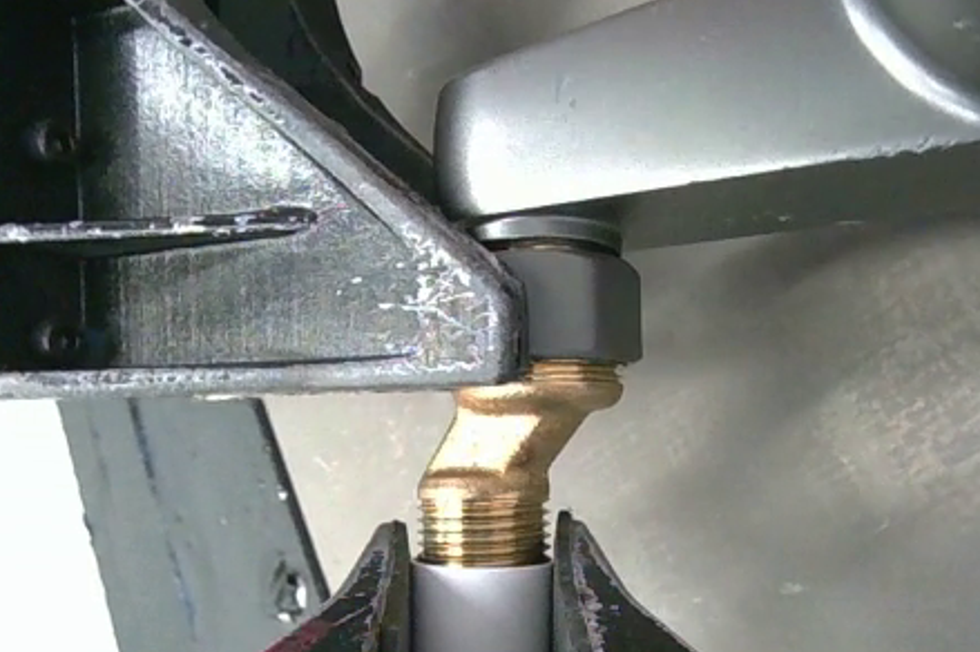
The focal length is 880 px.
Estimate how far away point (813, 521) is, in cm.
15.9
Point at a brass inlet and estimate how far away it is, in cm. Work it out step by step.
Pixel: (483, 490)
Edge pixels: (458, 564), (554, 361)
Apparent size = √((554 − 458)² + (564 − 361)²) = 225 px
Physical size ≈ 3.1 cm
Distance from the camera = focal length × physical size ÷ apparent size = 880 × 3.1 ÷ 225 = 12.1 cm
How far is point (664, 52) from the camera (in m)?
0.11
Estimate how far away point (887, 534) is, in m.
0.15
